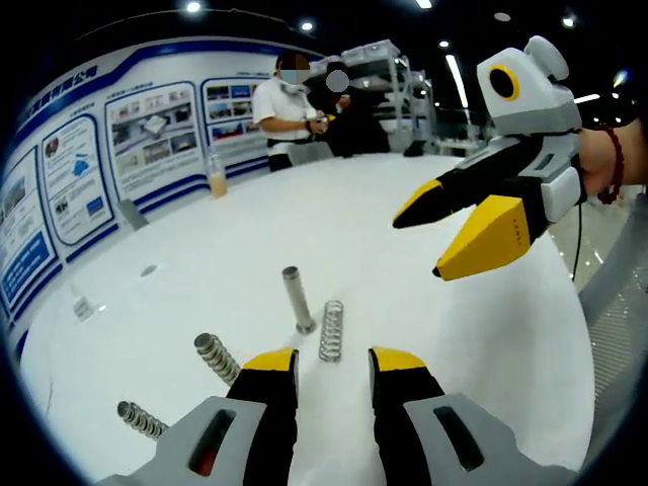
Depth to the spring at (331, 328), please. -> Approx. 16.0 cm
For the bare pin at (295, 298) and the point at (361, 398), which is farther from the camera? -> The bare pin at (295, 298)
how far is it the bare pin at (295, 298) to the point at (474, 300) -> Approx. 15.9 cm
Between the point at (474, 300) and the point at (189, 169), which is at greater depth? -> The point at (189, 169)
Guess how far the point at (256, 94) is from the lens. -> Approx. 113.4 cm
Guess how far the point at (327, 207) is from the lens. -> Approx. 44.5 cm
